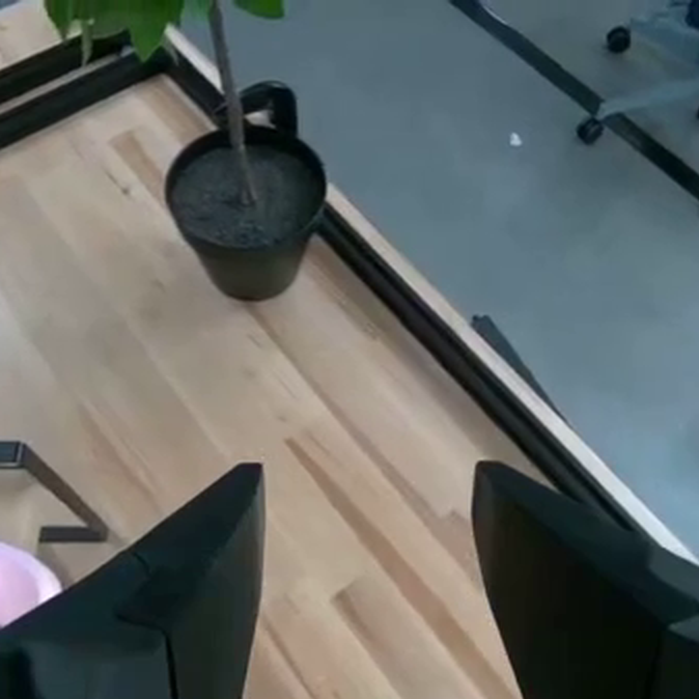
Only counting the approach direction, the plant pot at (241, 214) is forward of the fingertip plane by 42.1 cm.
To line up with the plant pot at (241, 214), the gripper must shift left.
